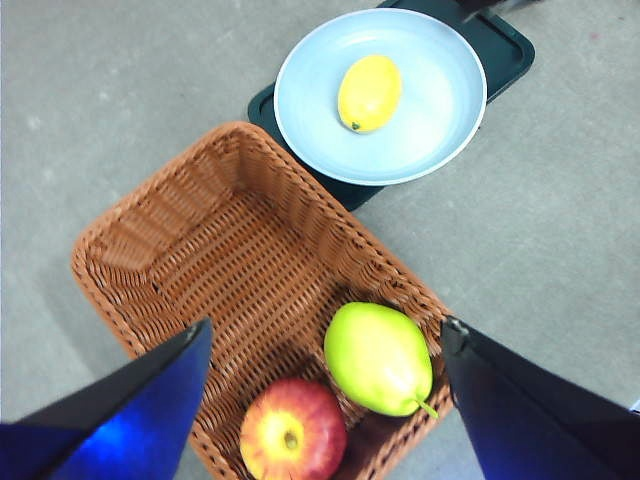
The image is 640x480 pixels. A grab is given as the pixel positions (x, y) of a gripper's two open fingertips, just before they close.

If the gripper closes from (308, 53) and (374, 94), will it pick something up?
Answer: No

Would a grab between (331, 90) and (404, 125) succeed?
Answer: Yes

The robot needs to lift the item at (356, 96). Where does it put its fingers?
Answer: [[329, 106], [411, 101]]

